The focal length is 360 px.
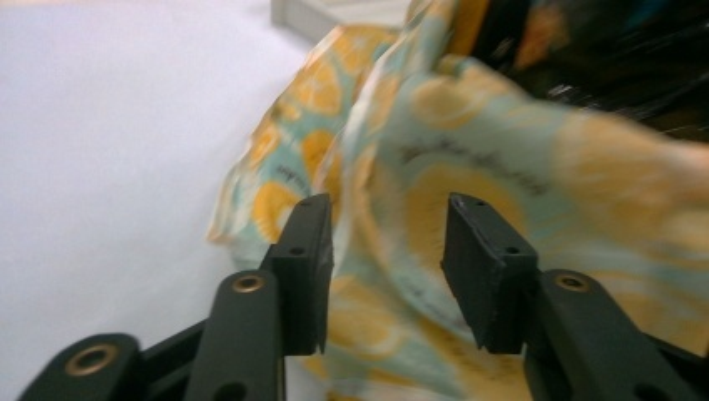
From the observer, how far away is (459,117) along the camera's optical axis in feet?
0.362

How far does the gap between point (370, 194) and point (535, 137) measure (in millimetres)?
58

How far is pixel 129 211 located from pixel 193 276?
55 mm

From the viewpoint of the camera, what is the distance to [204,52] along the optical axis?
12.93 inches

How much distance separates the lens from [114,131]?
233 millimetres

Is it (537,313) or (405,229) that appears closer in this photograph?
(537,313)

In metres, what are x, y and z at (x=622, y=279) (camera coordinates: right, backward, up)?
(0.067, -0.090, -0.020)

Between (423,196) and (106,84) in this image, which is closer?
(423,196)

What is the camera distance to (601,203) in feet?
0.287

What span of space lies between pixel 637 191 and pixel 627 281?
0.023 metres

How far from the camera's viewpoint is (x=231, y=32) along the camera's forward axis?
0.367m

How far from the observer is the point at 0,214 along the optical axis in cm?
17.7

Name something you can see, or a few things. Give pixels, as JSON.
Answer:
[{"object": "fabric", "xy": [469, 187]}]

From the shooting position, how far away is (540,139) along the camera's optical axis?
9.2cm

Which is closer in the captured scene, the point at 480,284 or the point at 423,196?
the point at 480,284

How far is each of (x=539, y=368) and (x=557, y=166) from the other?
0.163 feet

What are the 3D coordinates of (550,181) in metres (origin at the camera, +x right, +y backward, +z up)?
(0.050, -0.093, 0.005)

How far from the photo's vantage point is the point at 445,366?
0.119 meters
